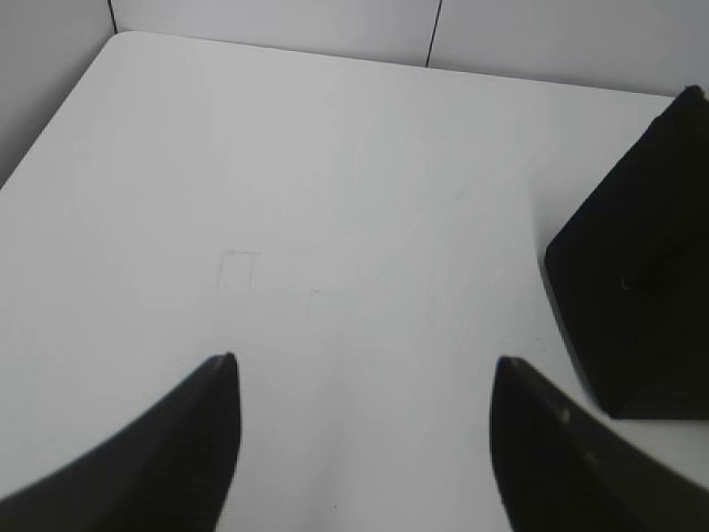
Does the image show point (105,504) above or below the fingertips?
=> below
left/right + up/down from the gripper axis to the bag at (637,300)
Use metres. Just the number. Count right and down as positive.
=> [+0.157, +0.065]
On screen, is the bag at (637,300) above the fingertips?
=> yes
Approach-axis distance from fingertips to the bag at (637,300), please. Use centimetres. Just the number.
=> 18.4
